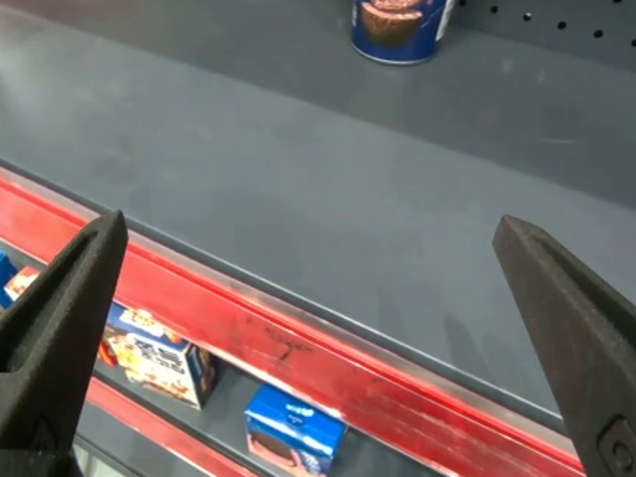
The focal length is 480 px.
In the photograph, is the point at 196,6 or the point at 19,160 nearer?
the point at 19,160

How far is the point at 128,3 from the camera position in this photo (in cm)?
40.0

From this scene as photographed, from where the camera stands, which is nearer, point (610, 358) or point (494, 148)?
point (610, 358)

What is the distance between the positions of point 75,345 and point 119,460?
90.7 centimetres

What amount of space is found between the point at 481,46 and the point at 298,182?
0.213m

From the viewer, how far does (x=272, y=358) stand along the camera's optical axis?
26.7 centimetres

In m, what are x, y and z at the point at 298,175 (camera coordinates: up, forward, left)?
(0.039, 0.304, 0.013)

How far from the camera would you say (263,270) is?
261 millimetres

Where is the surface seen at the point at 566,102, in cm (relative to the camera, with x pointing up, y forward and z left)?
(10.2, 38.0, -18.5)

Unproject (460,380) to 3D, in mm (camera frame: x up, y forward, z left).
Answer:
(-70, 241, -69)

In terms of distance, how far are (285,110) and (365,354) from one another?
0.585 feet

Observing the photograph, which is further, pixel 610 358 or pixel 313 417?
pixel 313 417

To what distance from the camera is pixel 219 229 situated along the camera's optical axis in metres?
0.273

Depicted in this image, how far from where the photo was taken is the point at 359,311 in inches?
10.01

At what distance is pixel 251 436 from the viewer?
49.2 centimetres

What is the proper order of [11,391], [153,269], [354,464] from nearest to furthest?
1. [11,391]
2. [153,269]
3. [354,464]

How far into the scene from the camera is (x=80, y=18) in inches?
15.00

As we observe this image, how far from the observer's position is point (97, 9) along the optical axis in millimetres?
391

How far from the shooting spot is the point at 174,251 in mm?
263

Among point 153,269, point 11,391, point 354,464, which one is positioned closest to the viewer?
point 11,391

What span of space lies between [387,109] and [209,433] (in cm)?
40.7

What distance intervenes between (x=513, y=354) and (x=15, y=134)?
32.3 cm

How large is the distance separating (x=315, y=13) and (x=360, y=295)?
0.877ft
